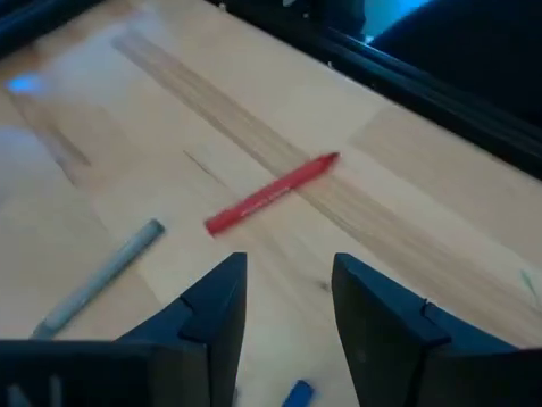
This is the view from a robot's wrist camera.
aim check on the grey stick, tolerance 50 mm
(Y/N)
N
aim check on the red crayon, tolerance 20 mm
(Y/N)
Y
